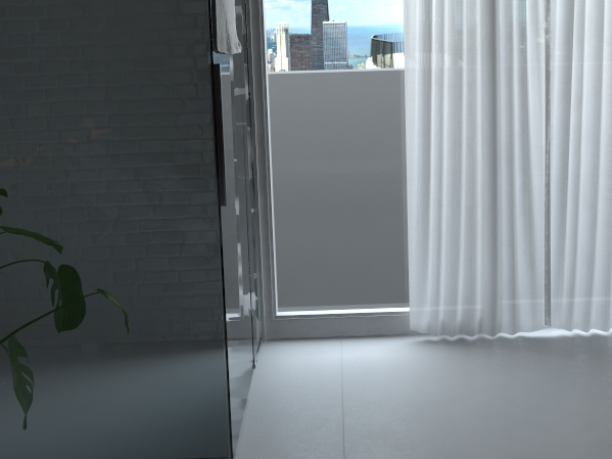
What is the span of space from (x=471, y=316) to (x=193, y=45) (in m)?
1.92

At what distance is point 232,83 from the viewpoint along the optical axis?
3.22 m

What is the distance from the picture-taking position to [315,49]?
3.91m

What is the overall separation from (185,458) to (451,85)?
1.88 meters

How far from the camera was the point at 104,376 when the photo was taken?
2.91m

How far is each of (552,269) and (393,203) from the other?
0.76 meters

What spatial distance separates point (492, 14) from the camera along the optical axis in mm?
3685

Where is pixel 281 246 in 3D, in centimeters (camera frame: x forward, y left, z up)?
(410, 11, -8)

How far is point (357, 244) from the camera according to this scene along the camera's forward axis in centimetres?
408

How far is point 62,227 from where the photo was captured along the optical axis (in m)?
2.81

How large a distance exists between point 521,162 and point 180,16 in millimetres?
1791

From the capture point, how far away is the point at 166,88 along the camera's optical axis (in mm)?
2712

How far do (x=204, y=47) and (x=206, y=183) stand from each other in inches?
16.2

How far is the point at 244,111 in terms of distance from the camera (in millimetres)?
3647

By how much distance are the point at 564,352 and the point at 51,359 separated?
209 cm

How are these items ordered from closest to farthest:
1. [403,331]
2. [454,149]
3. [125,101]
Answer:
[125,101]
[454,149]
[403,331]

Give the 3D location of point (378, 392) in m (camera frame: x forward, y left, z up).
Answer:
(3.47, -0.28, -0.62)

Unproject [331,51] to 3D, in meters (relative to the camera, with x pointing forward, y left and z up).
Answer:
(3.91, -0.11, 0.78)

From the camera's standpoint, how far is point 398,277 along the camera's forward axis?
4.11 meters

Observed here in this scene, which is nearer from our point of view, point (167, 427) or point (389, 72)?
point (167, 427)

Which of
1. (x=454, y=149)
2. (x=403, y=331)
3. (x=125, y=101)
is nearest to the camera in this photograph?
(x=125, y=101)

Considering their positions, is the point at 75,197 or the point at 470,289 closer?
the point at 75,197

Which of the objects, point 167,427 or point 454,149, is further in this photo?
point 454,149
